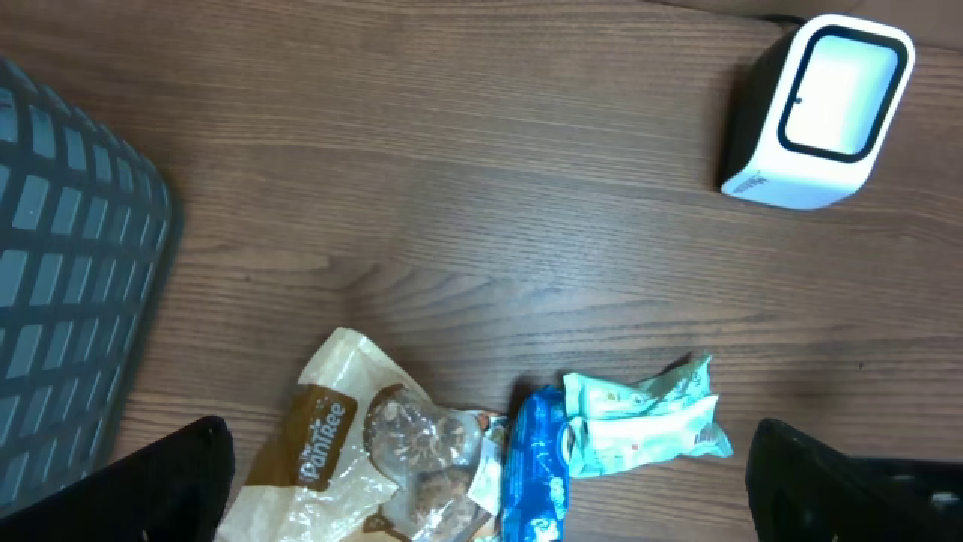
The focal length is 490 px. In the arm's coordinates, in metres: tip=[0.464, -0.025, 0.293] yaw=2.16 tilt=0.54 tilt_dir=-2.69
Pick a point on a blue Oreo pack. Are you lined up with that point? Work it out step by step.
Blue Oreo pack: at (536, 465)
Going straight down, the gripper lands at: (451, 343)
Error right in the image ≈ 0.061 m
Error up in the image ≈ -0.085 m
Image right, in the arm's axes = (cos(yaw), sin(yaw)) = (cos(2.16), sin(2.16)) = (-0.556, 0.831)
Image up, in the arm's axes = (-sin(yaw), cos(yaw)) = (-0.831, -0.556)
Move = error right · image right + error up · image up = 0.061 · (-0.556, 0.831) + (-0.085) · (-0.831, -0.556) = (0.037, 0.098) m
Target = tip + move = (0.464, -0.025) + (0.037, 0.098) = (0.501, 0.073) m
Distance to move = √(0.037² + 0.098²) = 0.105 m
Lined up (within 0.02 m)? 0.105 ≥ 0.02, so no
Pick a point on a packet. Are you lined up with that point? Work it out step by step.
Packet: at (376, 471)
Going straight down, the gripper lands at: (451, 343)
Error right in the image ≈ -0.053 m
Error up in the image ≈ -0.090 m
Image right, in the arm's axes = (cos(yaw), sin(yaw)) = (cos(2.16), sin(2.16)) = (-0.556, 0.831)
Image up, in the arm's axes = (-sin(yaw), cos(yaw)) = (-0.831, -0.556)
Move = error right · image right + error up · image up = -0.053 · (-0.556, 0.831) + (-0.090) · (-0.831, -0.556) = (0.104, 0.006) m
Target = tip + move = (0.464, -0.025) + (0.104, 0.006) = (0.568, -0.019) m
Distance to move = √(0.104² + 0.006²) = 0.104 m
Lined up (within 0.02 m)? 0.104 ≥ 0.02, so no
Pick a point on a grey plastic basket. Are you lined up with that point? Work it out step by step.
Grey plastic basket: at (88, 205)
Going straight down, the gripper lands at: (451, 343)
Error right in the image ≈ -0.205 m
Error up in the image ≈ 0.082 m
Image right, in the arm's axes = (cos(yaw), sin(yaw)) = (cos(2.16), sin(2.16)) = (-0.556, 0.831)
Image up, in the arm's axes = (-sin(yaw), cos(yaw)) = (-0.831, -0.556)
Move = error right · image right + error up · image up = -0.205 · (-0.556, 0.831) + 0.082 · (-0.831, -0.556) = (0.046, -0.216) m
Target = tip + move = (0.464, -0.025) + (0.046, -0.216) = (0.510, -0.241) m
Distance to move = √(0.046² + (-0.216)²) = 0.221 m
Lined up (within 0.02 m)? 0.221 ≥ 0.02, so no
